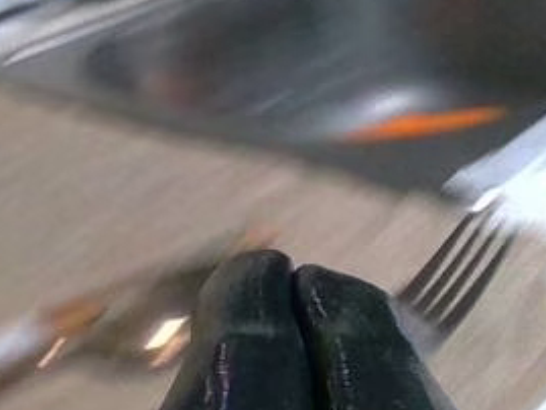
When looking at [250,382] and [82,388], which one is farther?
[82,388]

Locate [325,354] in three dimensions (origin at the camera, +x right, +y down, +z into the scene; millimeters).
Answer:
(5, 14, 73)

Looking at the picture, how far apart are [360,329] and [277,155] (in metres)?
0.305

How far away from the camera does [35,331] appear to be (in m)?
0.272

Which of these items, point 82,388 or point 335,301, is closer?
point 335,301

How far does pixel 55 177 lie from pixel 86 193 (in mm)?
31

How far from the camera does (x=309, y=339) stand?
7.6 cm

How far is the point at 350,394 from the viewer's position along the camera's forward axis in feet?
0.225

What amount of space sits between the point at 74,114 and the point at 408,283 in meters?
0.271

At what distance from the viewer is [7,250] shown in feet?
1.102

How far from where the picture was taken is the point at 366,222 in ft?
1.030

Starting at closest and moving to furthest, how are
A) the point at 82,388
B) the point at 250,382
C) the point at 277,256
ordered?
the point at 250,382 < the point at 277,256 < the point at 82,388

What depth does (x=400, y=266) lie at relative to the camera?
283mm

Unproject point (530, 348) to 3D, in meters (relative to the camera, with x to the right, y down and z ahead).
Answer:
(0.073, 0.042, 0.237)

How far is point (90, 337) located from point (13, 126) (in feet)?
0.796

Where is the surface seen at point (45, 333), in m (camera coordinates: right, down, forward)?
(-0.076, 0.044, 0.270)

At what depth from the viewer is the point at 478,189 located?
1.048 ft

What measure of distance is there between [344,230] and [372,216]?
14 millimetres

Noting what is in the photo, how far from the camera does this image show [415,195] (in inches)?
12.83

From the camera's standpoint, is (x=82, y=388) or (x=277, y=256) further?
(x=82, y=388)

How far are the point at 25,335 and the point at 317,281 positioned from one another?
0.206 m

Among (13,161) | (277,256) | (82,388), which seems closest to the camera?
(277,256)

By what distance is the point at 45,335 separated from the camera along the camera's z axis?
269mm
